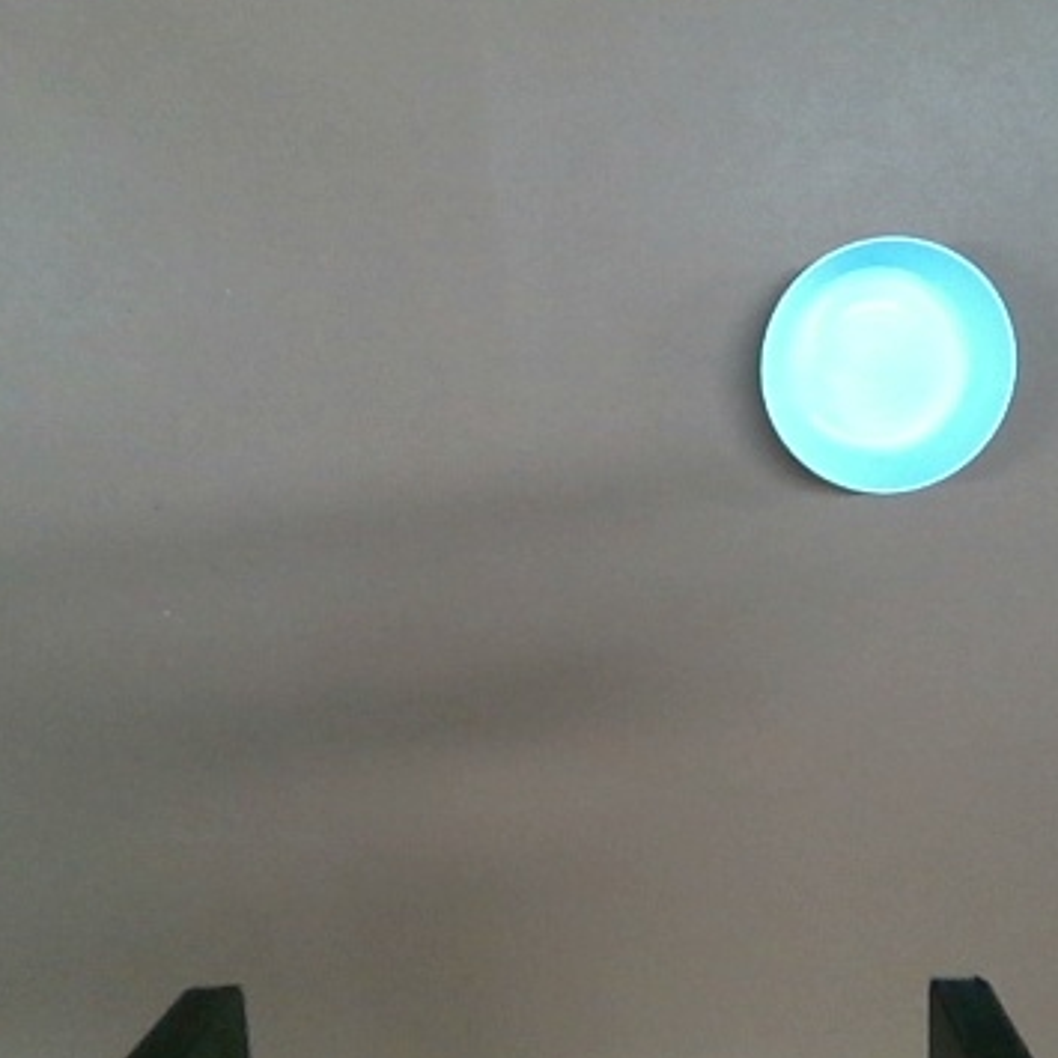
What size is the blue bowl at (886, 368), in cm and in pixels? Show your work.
Actual size ≈ 12.4 cm
Edges: (888, 236), (888, 493)
Size in pixels = 493 − 236 = 257 px
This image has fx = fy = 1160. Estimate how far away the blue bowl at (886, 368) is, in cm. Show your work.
Distance from the camera = focal length × actual size / size in pixels = 1160 × 12.4 / 257 = 56.0 cm
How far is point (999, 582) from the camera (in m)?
0.605
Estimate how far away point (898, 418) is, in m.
0.583
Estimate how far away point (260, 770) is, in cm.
65.8
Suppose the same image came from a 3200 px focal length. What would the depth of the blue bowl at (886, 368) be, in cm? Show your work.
Distance from the camera = focal length × actual size / size in pixels = 3200 × 12.4 / 257 = 154.4 cm
